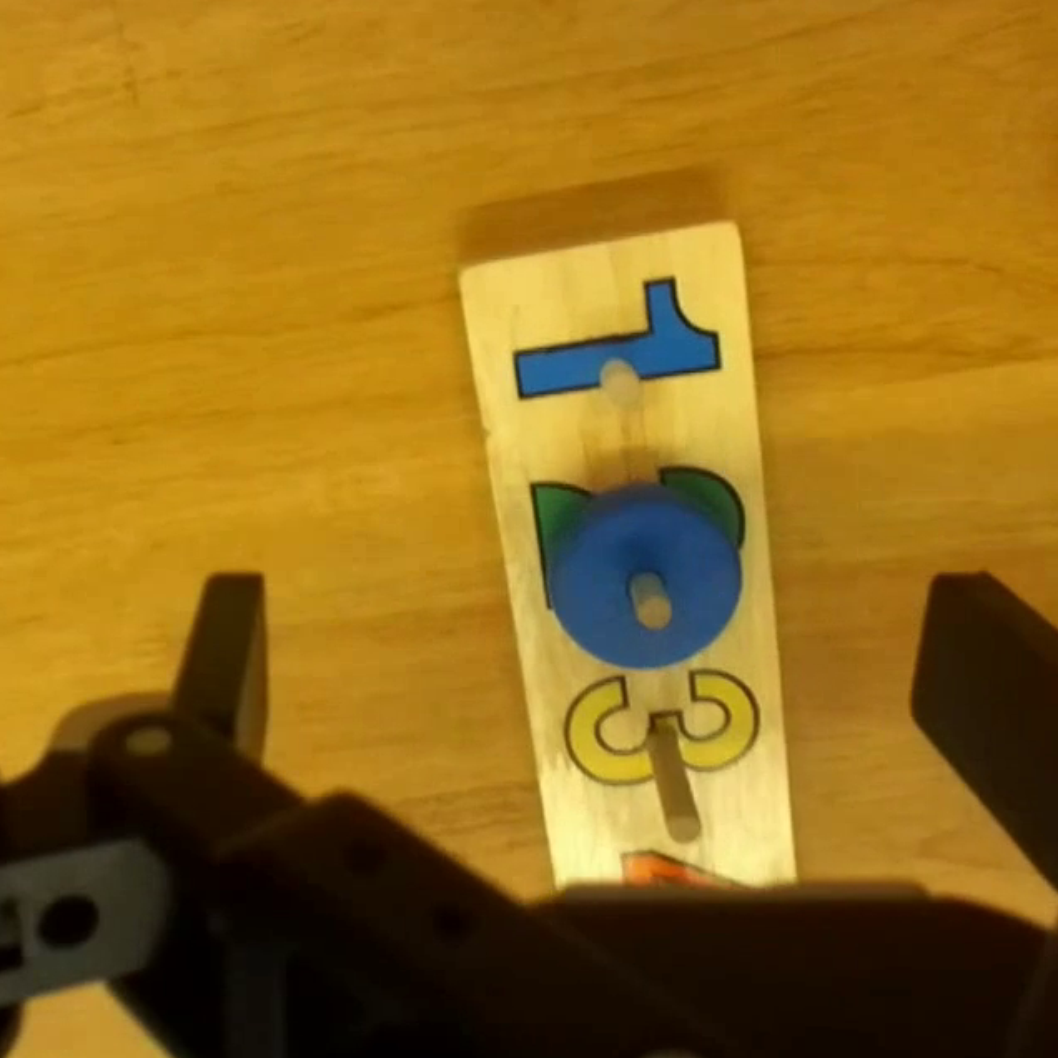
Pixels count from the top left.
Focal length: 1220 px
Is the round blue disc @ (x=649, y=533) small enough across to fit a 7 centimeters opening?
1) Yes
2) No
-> 1) Yes
